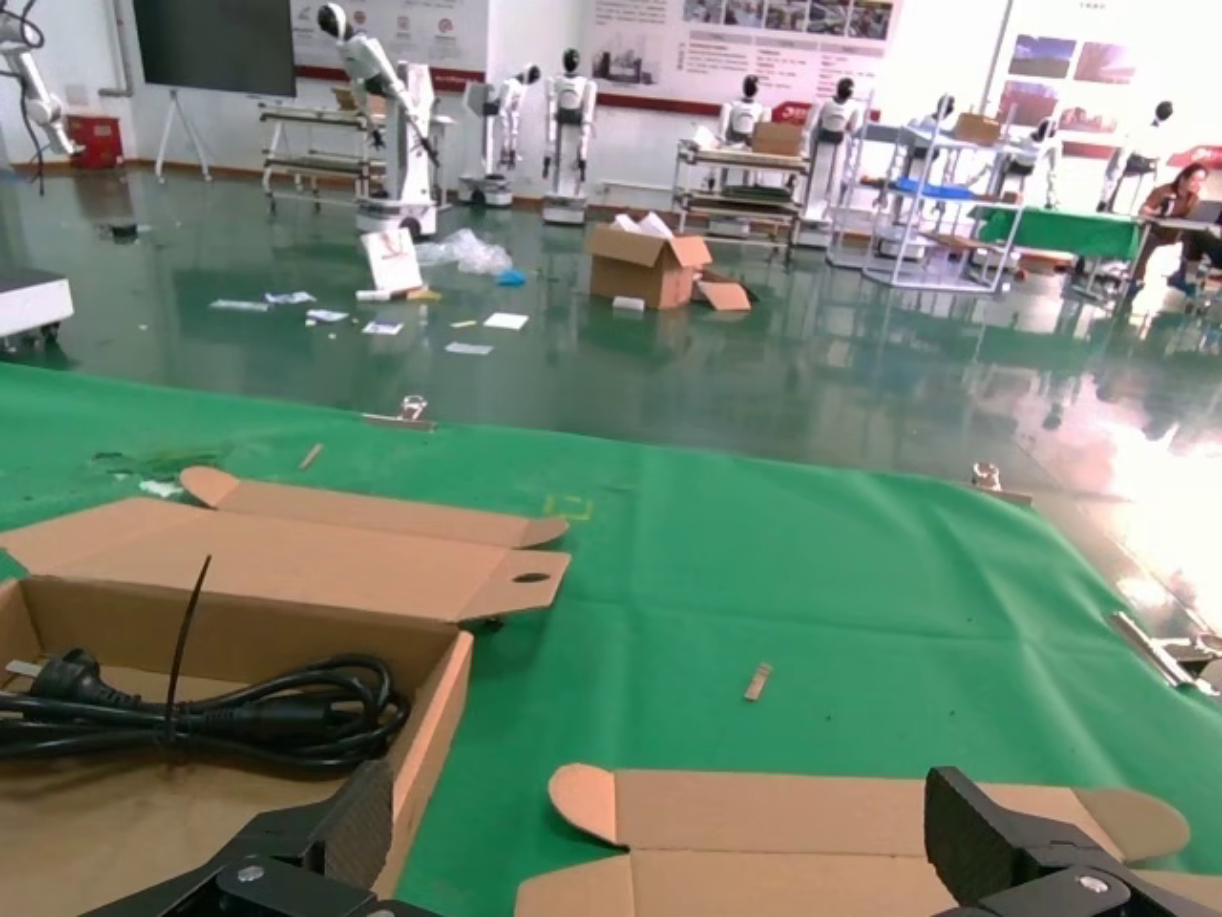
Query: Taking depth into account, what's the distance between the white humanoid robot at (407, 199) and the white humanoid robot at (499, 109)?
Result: approx. 1.495 m
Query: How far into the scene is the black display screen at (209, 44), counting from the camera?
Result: approx. 5.954 m
